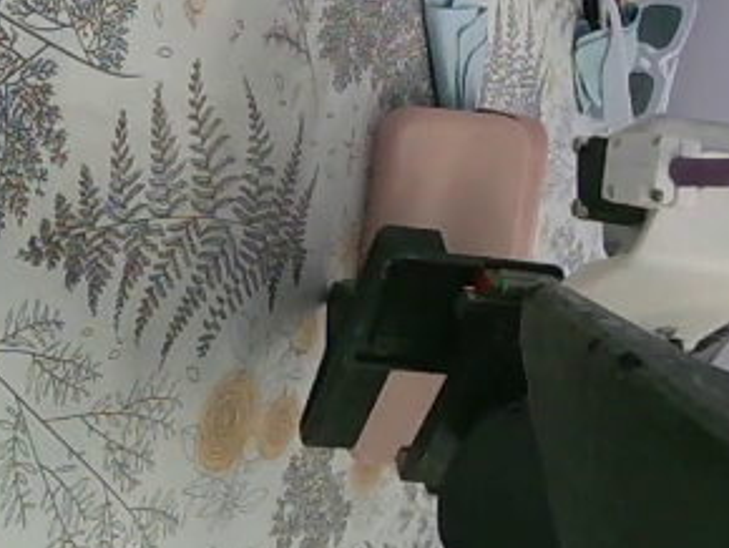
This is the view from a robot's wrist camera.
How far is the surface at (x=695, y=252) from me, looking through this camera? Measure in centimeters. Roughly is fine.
28 cm from the camera.

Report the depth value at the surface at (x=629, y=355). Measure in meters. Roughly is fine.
0.11 m from the camera.

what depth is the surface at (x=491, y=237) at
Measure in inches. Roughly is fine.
It's about 17 in away.

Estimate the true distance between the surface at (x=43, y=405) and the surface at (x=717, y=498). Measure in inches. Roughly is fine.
Around 9 in.

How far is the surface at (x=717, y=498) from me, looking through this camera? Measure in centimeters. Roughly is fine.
I'd estimate 9 cm.

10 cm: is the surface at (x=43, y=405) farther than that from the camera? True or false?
true

